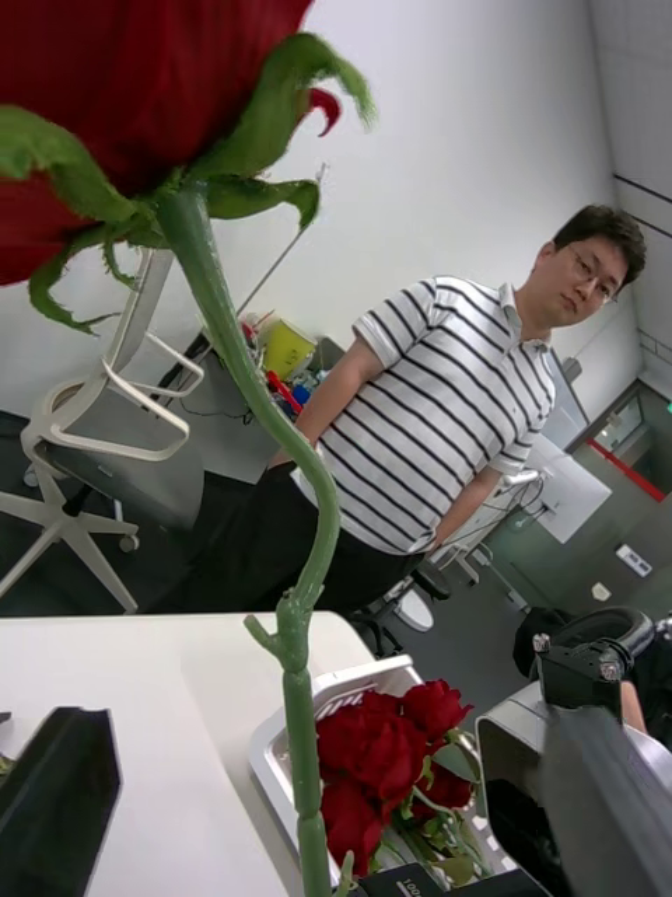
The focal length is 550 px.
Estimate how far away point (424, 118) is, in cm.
229.4
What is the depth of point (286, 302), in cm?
249.6
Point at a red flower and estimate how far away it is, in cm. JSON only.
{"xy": [437, 708], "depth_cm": 64.0}
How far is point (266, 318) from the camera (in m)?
2.49
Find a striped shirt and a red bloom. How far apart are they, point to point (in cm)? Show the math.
Striped shirt: pixel (455, 381), depth: about 113.4 cm
Red bloom: pixel (444, 789), depth: about 60.2 cm
Offset in the image plane: about 53.2 cm
Depth offset = 113.4 - 60.2 = 53.2 cm
Total distance = sqrt(offset in the image plane^2 + depth offset^2) = sqrt(53.2^2 + 53.2^2) = 75.2 cm
